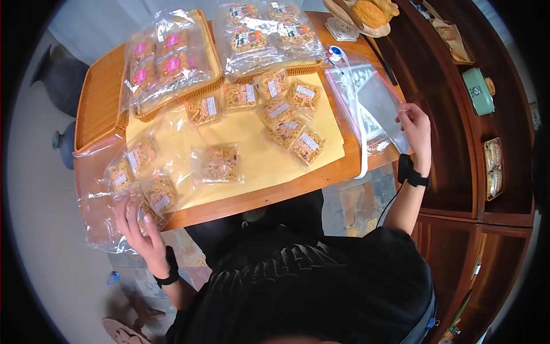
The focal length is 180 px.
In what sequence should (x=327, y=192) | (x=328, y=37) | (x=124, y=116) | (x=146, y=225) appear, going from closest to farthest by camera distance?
(x=146, y=225) < (x=124, y=116) < (x=328, y=37) < (x=327, y=192)

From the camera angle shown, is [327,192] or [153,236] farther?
[327,192]

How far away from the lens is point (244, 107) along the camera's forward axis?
370 millimetres

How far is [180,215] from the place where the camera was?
354mm

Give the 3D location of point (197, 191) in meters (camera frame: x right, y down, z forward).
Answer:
(-0.173, 0.046, 0.355)

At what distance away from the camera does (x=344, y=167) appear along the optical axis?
41.7 centimetres

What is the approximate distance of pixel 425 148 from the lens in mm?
277

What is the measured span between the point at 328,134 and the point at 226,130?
24.0 centimetres

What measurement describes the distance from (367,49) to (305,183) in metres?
0.527

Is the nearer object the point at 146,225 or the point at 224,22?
the point at 146,225

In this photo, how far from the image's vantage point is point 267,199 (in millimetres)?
389

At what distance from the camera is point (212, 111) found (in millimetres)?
349

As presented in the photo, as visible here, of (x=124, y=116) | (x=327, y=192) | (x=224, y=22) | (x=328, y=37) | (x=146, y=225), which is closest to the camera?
(x=146, y=225)

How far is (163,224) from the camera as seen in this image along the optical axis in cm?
33.0

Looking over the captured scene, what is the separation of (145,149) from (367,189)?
134.3cm

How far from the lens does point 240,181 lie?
371 mm

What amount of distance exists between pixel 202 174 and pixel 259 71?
24.9cm

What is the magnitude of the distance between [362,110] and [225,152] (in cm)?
37.4

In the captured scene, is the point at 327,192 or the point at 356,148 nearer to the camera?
the point at 356,148

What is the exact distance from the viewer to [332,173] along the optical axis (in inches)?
16.21

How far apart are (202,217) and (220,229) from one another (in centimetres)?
16.1

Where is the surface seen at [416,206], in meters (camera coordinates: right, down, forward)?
(0.337, 0.087, 0.322)

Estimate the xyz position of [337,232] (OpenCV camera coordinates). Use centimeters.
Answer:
(42.6, 43.4, 113.5)
